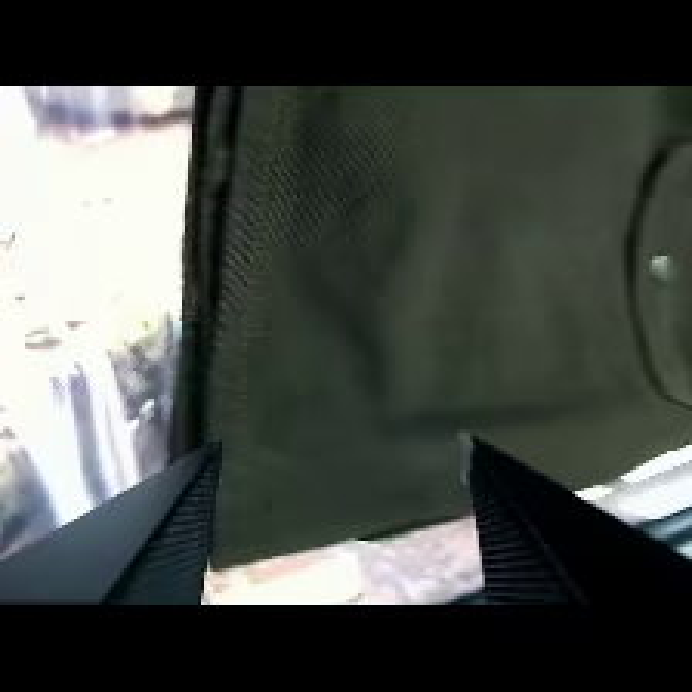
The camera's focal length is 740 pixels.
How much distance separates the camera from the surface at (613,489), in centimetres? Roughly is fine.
around 41 centimetres

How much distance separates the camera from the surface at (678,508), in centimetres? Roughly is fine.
around 44 centimetres

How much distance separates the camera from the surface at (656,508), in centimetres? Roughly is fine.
around 43 centimetres

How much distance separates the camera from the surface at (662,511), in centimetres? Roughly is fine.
around 43 centimetres

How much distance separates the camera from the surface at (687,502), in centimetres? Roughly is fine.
around 44 centimetres

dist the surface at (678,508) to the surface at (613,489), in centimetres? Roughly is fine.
around 6 centimetres

